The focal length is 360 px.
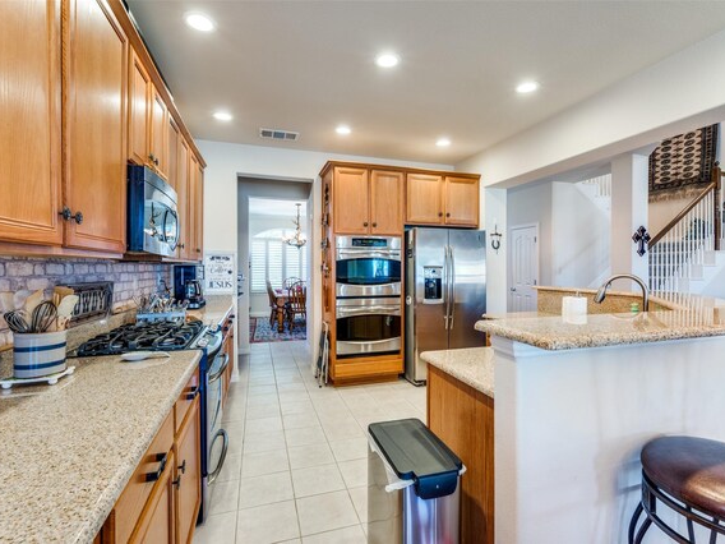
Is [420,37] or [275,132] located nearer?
[420,37]

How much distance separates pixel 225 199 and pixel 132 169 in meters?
2.55

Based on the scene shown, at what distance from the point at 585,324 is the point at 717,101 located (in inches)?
78.3

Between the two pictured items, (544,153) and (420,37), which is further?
(544,153)

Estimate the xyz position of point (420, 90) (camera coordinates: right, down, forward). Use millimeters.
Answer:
(471, -1463, 2896)

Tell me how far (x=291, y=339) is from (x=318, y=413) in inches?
133

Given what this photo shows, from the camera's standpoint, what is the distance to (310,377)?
4.33m

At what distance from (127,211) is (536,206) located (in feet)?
20.2

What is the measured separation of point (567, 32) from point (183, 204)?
2939mm

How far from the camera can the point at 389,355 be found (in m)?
4.11

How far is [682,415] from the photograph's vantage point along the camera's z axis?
1.33m

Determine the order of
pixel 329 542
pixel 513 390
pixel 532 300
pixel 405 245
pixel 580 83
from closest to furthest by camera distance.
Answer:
pixel 513 390 < pixel 329 542 < pixel 580 83 < pixel 405 245 < pixel 532 300

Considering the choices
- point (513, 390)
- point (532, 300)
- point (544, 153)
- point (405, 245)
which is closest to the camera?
point (513, 390)

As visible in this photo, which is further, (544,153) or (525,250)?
(525,250)

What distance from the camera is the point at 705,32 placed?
2.09 metres

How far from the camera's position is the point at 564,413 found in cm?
118

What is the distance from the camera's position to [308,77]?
274cm

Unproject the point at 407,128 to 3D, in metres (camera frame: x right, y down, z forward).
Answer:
(0.47, -1.47, 3.69)

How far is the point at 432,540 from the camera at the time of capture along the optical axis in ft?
4.16

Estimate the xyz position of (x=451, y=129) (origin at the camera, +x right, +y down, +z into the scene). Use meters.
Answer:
(0.92, -1.47, 3.71)

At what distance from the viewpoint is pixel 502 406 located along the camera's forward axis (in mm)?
1181

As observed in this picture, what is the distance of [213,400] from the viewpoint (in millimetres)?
2211

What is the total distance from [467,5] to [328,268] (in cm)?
272
